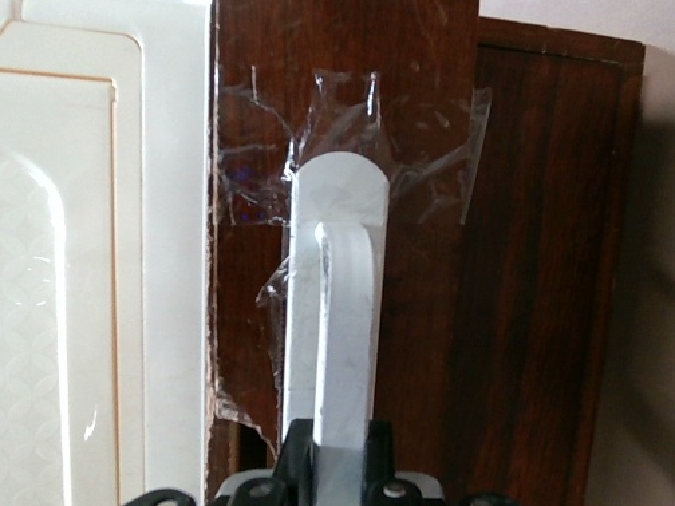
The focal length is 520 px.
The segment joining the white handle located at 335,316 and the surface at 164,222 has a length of 0.13 m.
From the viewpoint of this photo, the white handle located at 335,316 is 0.14 m away.
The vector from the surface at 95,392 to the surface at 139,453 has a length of 0.04 m.
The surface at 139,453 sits 0.26 m from the camera.
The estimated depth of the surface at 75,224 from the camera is 0.24 m.
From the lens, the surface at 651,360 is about 0.24 m away.
